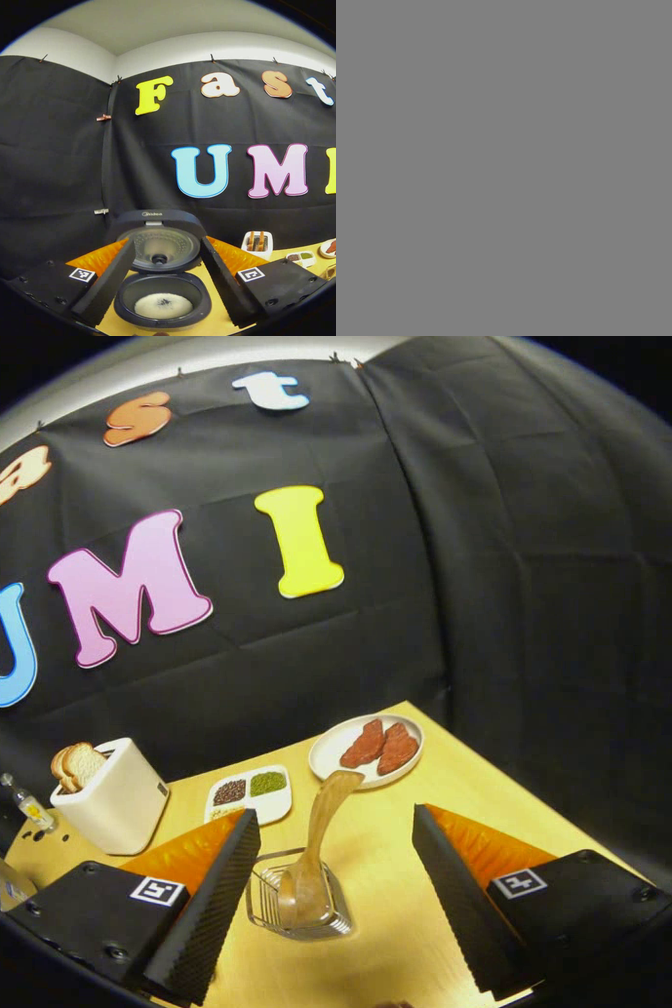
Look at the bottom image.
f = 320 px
The segment joining the toaster at [112, 794] and the divided dish at [250, 792] has a length of 0.24 m.
The divided dish at [250, 792] appears at a camera distance of 0.48 m.
Of the surface at [234, 509] and the chopstick holder at [297, 909], the one farther from the camera is the surface at [234, 509].
In this image, the depth of the toaster at [112, 794] is roughly 0.36 m.
Checking the surface at [84, 803] against the surface at [577, 641], the one with less depth is the surface at [84, 803].
Relative to the camera, the wooden spoon at [311, 865] sits at a depth of 0.22 m.
The camera sees the surface at [450, 658] at a depth of 0.89 m.
From the viewpoint of this photo, the surface at [135, 611] is 0.56 m away.
